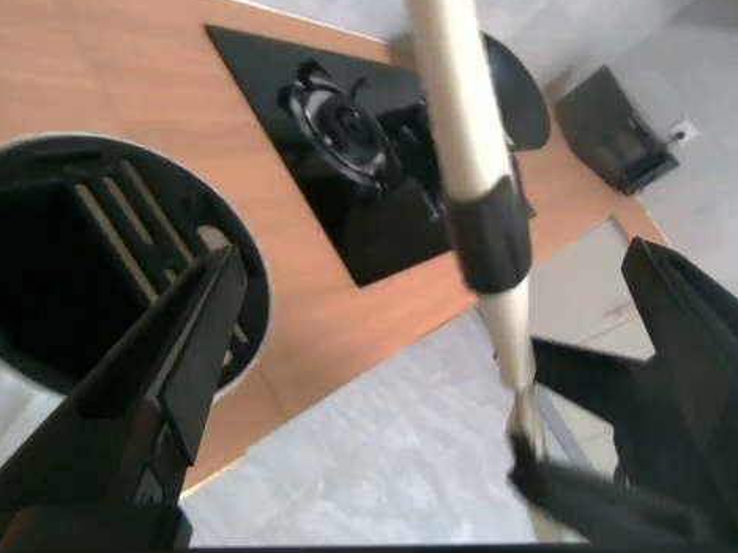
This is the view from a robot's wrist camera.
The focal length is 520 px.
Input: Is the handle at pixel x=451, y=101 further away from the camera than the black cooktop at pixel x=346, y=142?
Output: No
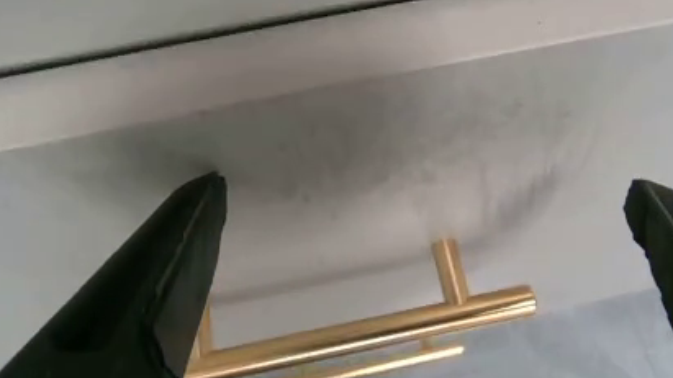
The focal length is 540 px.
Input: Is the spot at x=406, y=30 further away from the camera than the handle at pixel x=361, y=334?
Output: No
